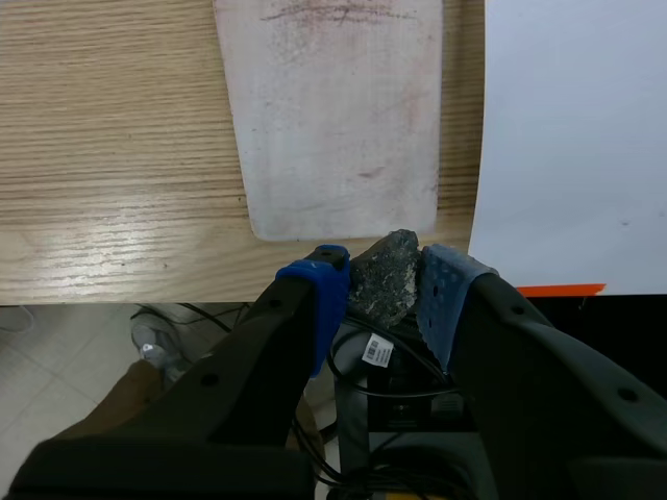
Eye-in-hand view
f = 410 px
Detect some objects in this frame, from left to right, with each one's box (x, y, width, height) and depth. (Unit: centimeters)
- gray shoe: [131, 309, 59, 76]; 82.6 cm
- white rectangular board: [215, 0, 228, 241]; 12.6 cm
- white rectangular board: [470, 0, 197, 294]; 13.4 cm
- orange strip: [518, 283, 88, 15]; 15.2 cm

